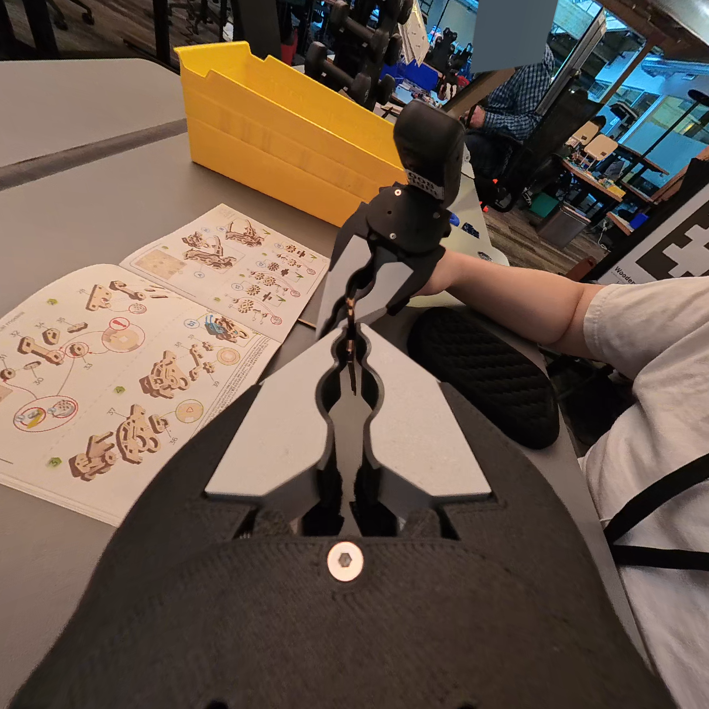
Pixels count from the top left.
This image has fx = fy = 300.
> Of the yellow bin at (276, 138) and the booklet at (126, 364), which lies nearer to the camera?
the booklet
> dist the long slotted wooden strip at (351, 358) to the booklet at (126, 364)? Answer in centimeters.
14.7 centimeters
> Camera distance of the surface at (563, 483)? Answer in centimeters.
28.7 centimeters
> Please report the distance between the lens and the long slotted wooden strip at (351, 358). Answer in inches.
5.3 inches
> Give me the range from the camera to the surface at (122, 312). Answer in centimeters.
19.7 centimeters
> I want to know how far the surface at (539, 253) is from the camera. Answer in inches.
130.0 inches
